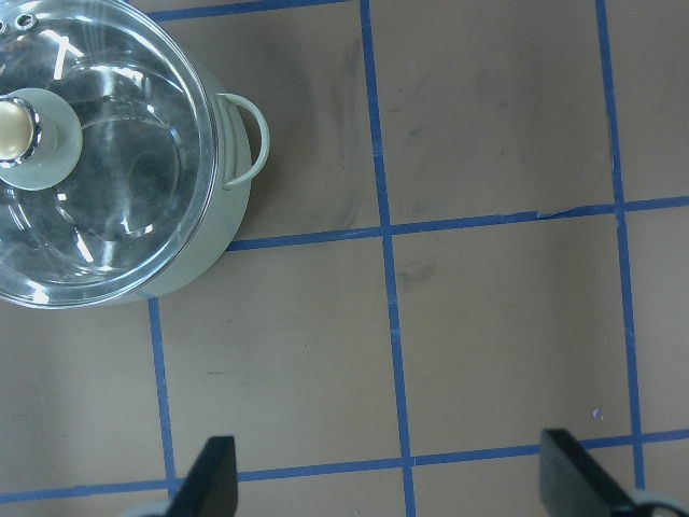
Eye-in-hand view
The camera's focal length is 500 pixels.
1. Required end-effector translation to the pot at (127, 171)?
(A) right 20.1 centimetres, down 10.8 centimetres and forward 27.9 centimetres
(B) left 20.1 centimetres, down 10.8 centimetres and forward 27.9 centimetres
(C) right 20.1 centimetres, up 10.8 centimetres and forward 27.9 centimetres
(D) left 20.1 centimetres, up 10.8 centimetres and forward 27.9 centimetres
D
